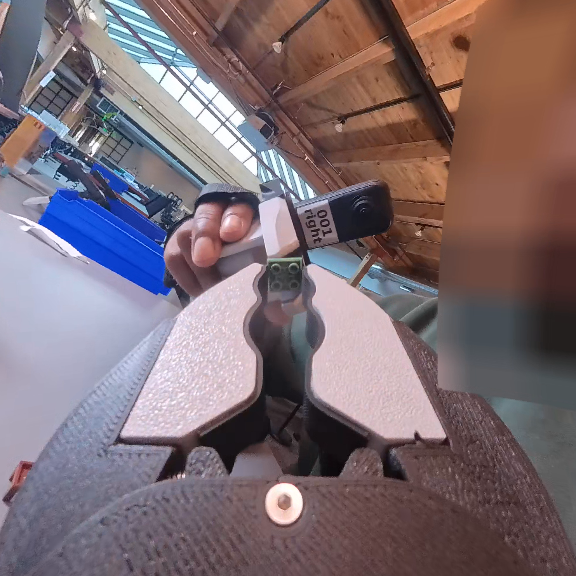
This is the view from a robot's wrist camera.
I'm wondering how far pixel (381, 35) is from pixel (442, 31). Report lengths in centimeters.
~86.1cm.
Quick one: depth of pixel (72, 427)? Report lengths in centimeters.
~6.4cm.
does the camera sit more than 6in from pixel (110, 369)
Yes.
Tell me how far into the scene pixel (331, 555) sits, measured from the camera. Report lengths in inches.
~1.7in.
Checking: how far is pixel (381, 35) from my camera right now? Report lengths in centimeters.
~301.0cm.
